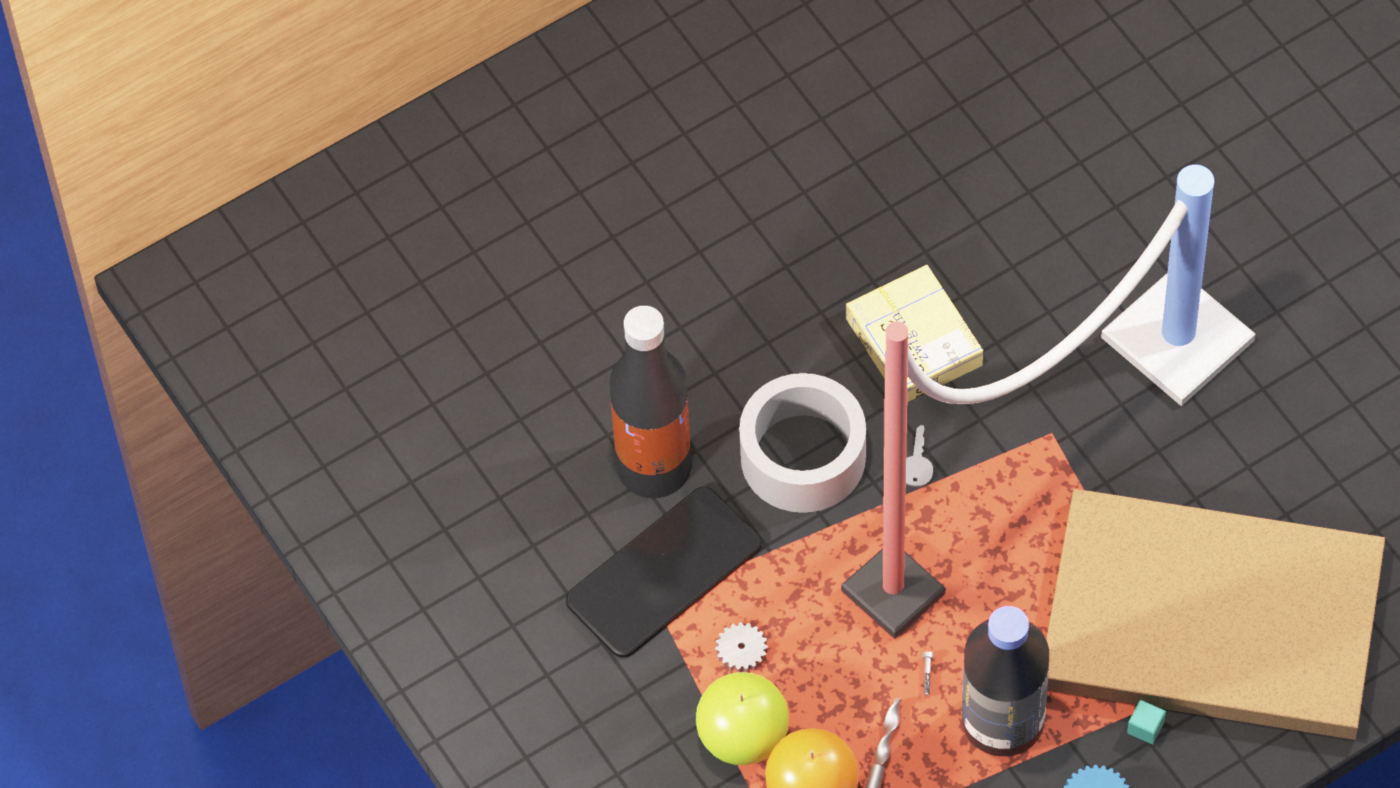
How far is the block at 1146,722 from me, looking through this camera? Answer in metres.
~3.97 metres
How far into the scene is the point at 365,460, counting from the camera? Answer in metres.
~4.12 metres
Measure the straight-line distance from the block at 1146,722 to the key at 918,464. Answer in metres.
~0.29 metres
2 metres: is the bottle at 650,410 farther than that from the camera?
Yes
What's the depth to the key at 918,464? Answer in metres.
~4.11 metres
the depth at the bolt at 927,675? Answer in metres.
~4.01 metres
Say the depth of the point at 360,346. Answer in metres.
~4.17 metres
